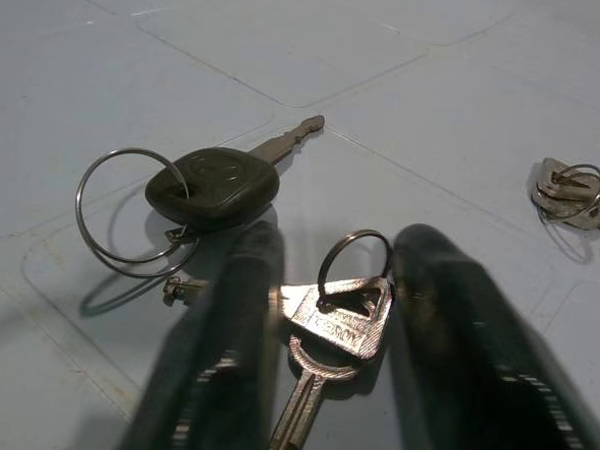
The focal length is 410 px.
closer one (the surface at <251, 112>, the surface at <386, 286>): the surface at <386, 286>
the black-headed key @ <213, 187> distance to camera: 10.7 centimeters
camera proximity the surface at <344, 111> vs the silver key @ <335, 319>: the silver key @ <335, 319>
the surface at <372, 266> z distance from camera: 11.5 centimeters
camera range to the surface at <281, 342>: 10.0 centimeters
